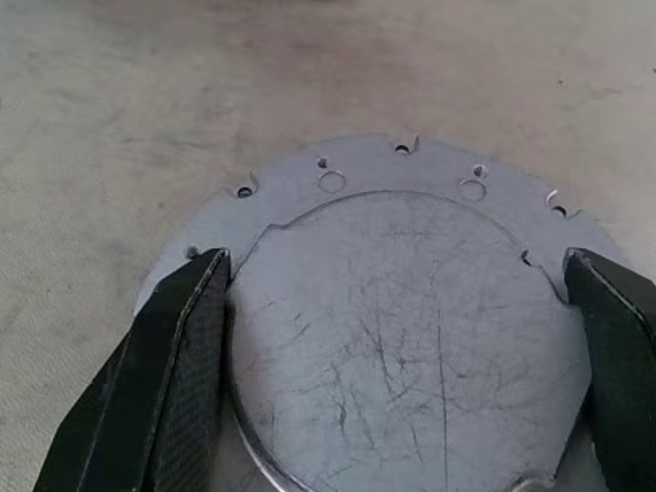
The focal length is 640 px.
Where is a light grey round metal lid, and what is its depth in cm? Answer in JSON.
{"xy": [410, 371], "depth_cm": 9.3}
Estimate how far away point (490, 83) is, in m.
0.149
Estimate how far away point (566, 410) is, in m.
0.089
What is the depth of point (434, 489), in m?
0.084
